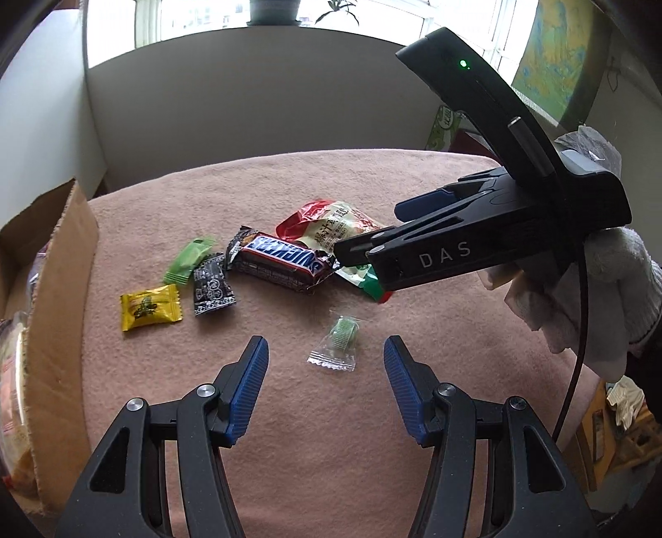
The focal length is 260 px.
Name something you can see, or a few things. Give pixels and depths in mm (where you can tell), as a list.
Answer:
- small clear candy (336, 343)
- counter (413, 476): 101 mm

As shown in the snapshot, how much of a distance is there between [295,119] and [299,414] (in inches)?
28.29

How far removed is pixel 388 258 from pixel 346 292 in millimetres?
77

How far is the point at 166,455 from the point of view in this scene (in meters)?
0.09

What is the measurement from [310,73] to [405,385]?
721 mm

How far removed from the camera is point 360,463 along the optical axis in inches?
4.15

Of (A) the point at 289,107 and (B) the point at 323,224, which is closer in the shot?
(B) the point at 323,224

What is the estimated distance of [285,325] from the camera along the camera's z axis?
15.2 centimetres

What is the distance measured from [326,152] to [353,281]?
194 millimetres

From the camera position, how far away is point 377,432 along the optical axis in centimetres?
11.7

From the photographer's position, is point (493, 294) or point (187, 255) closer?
point (187, 255)

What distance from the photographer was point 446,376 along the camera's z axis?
5.52 inches

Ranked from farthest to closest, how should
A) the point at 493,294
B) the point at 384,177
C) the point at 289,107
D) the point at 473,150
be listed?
the point at 473,150 > the point at 289,107 > the point at 384,177 > the point at 493,294

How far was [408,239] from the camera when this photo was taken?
94 mm

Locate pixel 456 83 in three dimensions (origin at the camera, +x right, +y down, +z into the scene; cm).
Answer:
(4.9, -7.2, 6.6)

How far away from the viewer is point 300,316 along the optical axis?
0.16 metres

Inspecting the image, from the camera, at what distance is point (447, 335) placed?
6.24 inches

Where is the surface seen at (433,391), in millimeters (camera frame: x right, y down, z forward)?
(37, 40, 75)
